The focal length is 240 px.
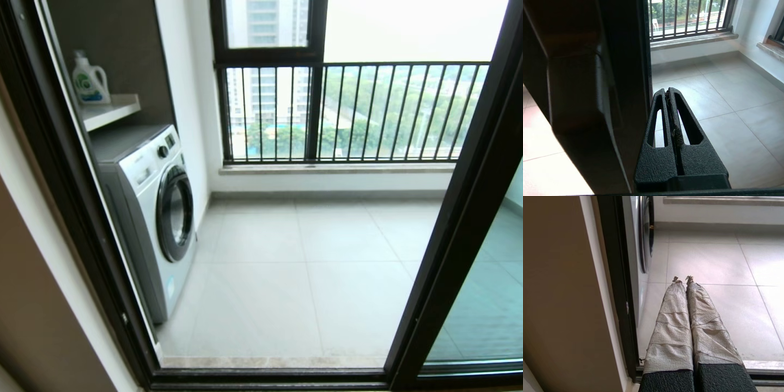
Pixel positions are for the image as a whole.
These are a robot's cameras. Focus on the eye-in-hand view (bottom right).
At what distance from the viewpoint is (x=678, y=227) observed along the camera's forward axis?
2.873 metres

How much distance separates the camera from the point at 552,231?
1.871ft

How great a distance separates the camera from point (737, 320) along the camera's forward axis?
5.100 feet

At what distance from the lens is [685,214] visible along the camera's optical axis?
2778mm

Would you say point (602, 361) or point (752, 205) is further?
point (752, 205)

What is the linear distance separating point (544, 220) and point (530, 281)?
0.228 meters

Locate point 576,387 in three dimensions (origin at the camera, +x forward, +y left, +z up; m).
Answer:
(1.131, 0.370, -0.450)

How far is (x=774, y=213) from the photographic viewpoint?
2.624 metres

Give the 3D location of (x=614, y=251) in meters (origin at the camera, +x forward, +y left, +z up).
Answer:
(0.696, 0.112, 0.122)

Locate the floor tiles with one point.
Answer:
[776,288]

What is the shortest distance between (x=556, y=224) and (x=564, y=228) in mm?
19

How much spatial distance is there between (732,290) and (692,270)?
1.366ft

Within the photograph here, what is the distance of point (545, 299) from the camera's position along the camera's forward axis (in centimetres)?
74.3

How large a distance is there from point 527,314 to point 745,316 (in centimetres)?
130.4

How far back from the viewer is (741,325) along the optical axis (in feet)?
4.953

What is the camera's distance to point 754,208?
2.610 metres

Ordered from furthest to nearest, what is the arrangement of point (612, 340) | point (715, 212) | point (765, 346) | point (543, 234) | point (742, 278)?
point (715, 212) > point (742, 278) > point (765, 346) > point (612, 340) > point (543, 234)

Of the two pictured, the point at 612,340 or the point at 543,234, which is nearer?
the point at 543,234
